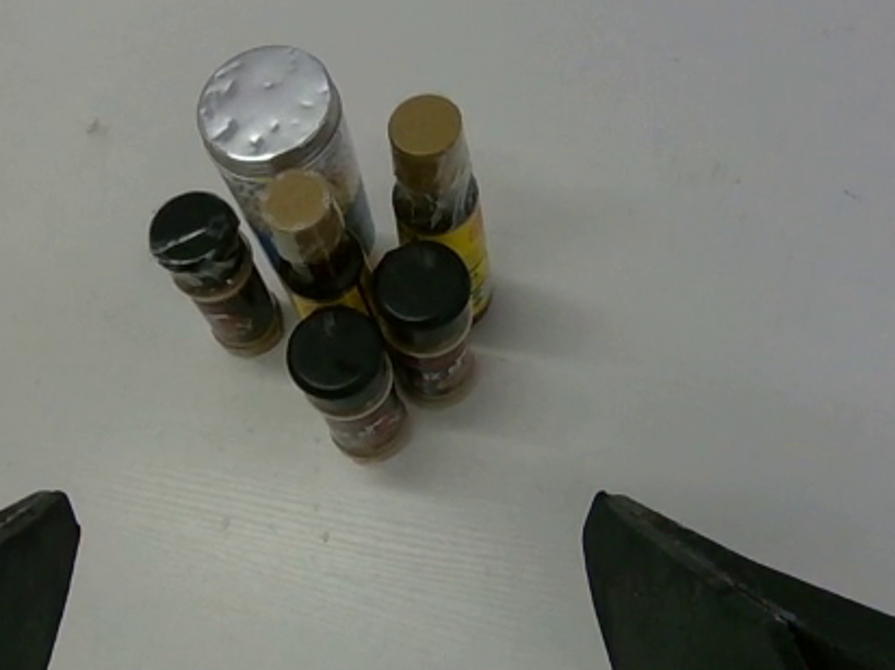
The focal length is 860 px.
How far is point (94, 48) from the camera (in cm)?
57.0
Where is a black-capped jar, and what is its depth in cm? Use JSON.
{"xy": [421, 291], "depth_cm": 34.9}
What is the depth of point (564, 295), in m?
0.447
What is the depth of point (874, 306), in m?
0.415
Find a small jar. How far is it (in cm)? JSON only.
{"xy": [198, 243], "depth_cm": 37.5}
